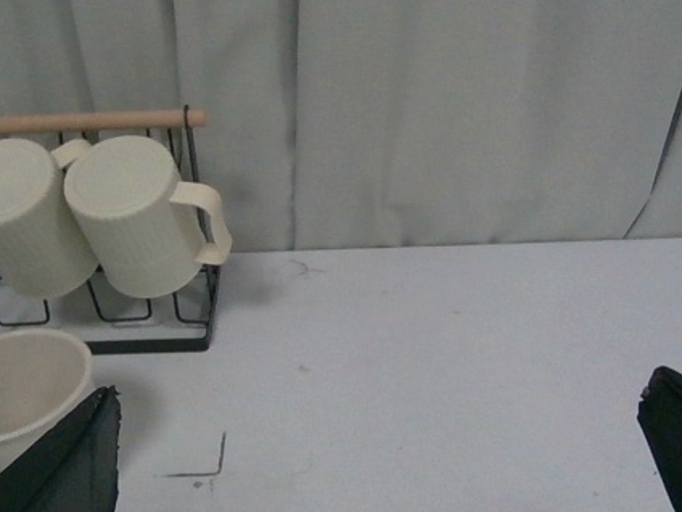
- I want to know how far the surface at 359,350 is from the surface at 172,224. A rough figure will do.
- Roughly 18 cm
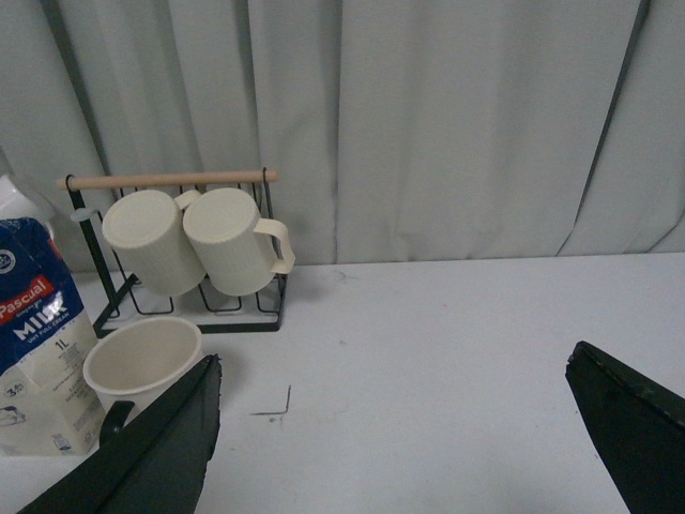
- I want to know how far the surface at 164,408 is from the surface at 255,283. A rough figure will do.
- Roughly 40 cm
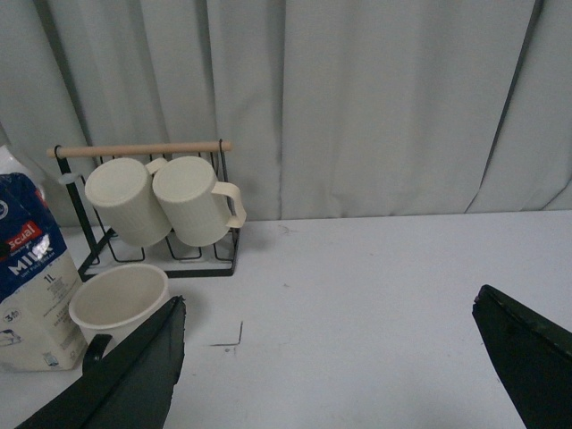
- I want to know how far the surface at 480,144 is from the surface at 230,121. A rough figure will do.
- Roughly 38 cm
